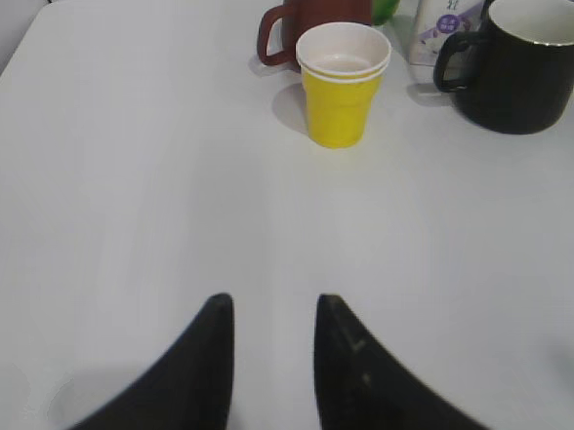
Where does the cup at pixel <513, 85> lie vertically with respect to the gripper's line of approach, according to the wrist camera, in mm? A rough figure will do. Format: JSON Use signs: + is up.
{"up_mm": 21}
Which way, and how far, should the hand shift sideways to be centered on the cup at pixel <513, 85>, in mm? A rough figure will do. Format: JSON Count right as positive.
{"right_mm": 195}
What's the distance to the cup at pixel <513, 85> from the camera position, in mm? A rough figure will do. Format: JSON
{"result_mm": 383}
